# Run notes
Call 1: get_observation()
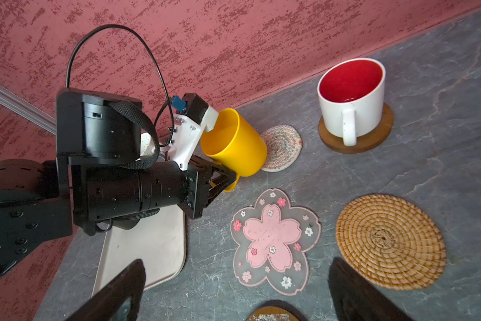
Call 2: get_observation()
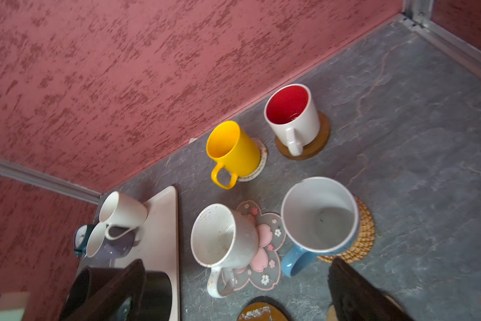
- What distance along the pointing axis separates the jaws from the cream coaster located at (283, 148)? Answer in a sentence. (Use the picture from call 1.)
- Depth-wise, along the approach, the cream coaster located at (283, 148) lies in front of the fingers by 11.3 inches.
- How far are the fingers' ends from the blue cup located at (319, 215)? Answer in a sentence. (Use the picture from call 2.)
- From the end effector fingertips to the blue cup located at (319, 215) it is 9.7 inches.
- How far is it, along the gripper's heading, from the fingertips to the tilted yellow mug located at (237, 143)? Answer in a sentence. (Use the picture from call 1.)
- Moving straight along its axis, the tool tip reaches the level of the tilted yellow mug located at (237, 143) after 7.7 inches.
